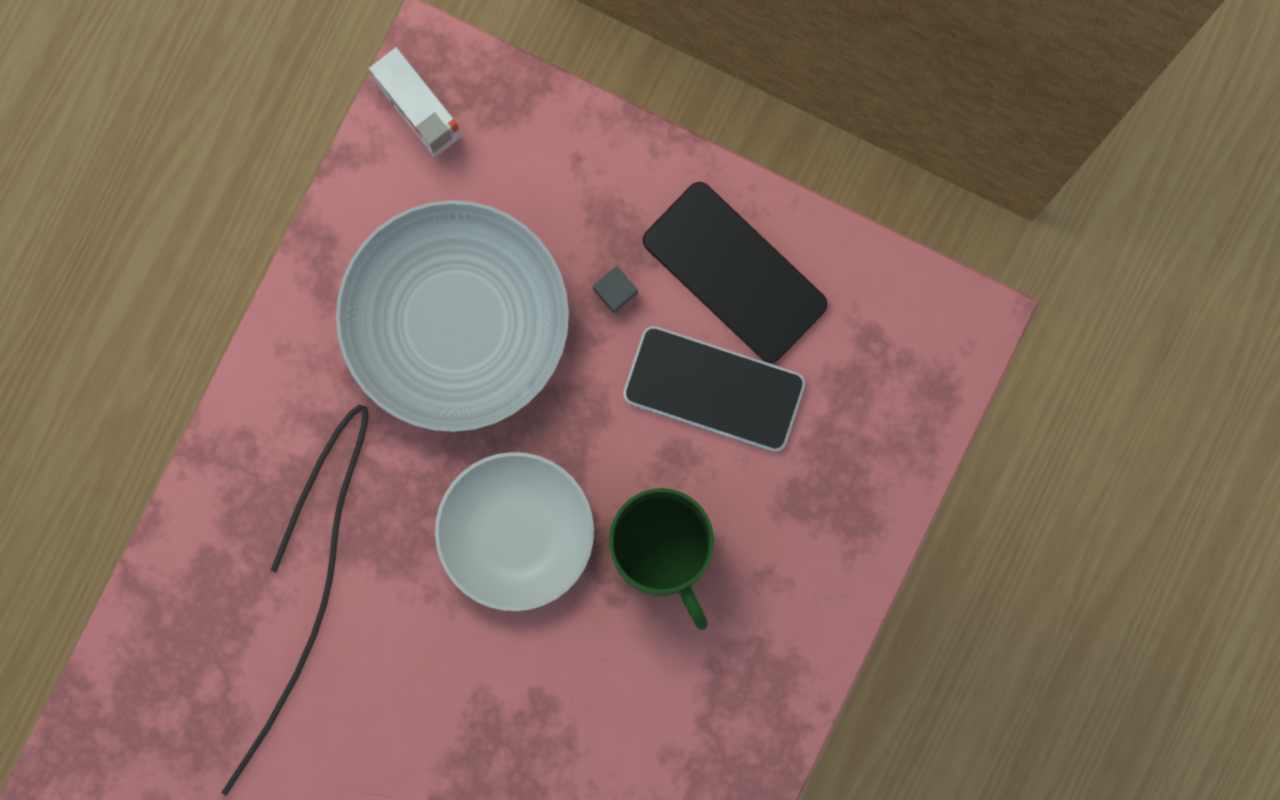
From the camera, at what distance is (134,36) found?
332.9cm

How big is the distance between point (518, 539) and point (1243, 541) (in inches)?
45.72

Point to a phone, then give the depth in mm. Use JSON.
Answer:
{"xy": [735, 272], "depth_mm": 2431}

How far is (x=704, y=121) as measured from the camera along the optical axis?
3.319 metres

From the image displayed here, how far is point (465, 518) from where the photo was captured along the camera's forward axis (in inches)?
94.97

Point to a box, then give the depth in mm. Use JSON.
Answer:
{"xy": [415, 102], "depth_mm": 2389}

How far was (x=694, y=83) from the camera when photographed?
332.3 cm

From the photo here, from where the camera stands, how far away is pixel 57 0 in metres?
3.333

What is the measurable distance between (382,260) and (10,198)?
3.390 feet

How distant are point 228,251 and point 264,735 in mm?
1023

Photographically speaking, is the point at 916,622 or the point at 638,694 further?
the point at 916,622

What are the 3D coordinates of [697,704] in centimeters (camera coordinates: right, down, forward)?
(4.8, 25.2, 240.6)

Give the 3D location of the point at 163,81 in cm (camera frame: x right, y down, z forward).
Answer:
(-54.4, -36.4, 332.5)

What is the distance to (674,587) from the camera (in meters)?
2.411

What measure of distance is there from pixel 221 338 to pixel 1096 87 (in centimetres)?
113.2

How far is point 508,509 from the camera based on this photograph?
7.929 feet

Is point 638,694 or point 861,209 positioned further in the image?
point 861,209

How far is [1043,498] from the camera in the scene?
3.279m
